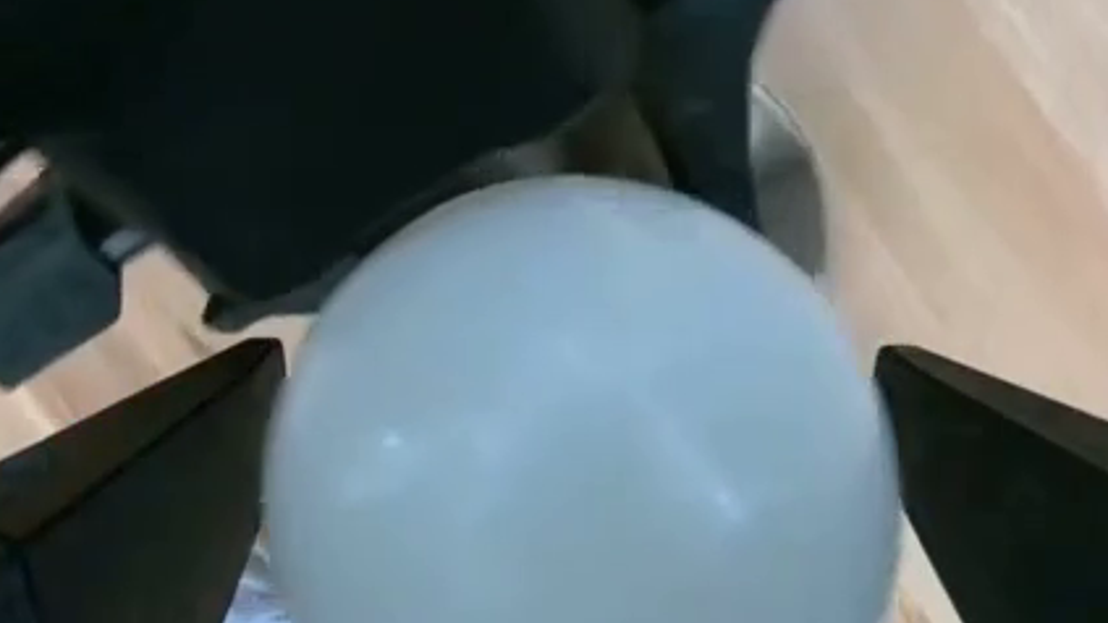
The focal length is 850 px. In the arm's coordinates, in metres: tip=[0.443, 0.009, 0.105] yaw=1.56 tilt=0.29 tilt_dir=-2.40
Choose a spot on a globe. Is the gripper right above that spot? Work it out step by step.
Globe: pixel (577, 433)
Spot straight below the gripper: (588, 369)
Offset right in the image ~ 0.003 m
Offset up in the image ~ 0.005 m (measured in the arm's xy plane; from this camera angle, the point appears below the landing spot)
Image right, in the arm's axes = (cos(yaw), sin(yaw)) = (cos(1.56), sin(1.56)) = (0.011, 1.000)
Image up, in the arm's axes = (-sin(yaw), cos(yaw)) = (-1.000, 0.011)
Move = offset right * image right + offset up * image up = 0.003 * (0.011, 1.000) + 0.005 * (-1.000, 0.011) = (-0.005, 0.003) m
New position = tip + move = (0.443, 0.009) + (-0.005, 0.003) = (0.438, 0.012) m
Distance to move = sqrt((-0.005)**2 + 0.003**2) = 0.006 m
Lined up (within 0.02 m)? 0.006 < 0.02, so yes
